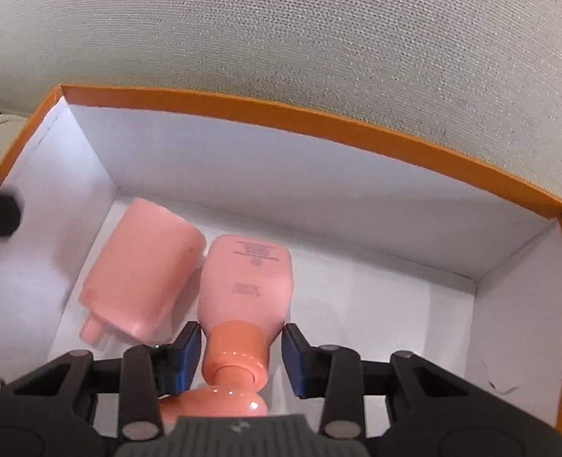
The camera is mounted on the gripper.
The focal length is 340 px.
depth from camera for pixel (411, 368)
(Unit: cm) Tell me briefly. Maybe 8.3 centimetres.
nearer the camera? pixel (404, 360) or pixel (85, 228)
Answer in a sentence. Pixel (404, 360) is in front.
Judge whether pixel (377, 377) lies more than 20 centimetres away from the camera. no
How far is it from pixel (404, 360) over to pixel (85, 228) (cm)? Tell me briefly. 24.3 centimetres
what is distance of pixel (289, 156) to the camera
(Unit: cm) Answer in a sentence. The camera is 19.4 centimetres from pixel (289, 156).
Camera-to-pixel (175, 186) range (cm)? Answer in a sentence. It's roughly 24.4 centimetres from the lens.
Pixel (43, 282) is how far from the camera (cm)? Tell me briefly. 20.0 centimetres, roughly.
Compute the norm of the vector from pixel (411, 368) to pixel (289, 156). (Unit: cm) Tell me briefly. Close to 13.9 centimetres.
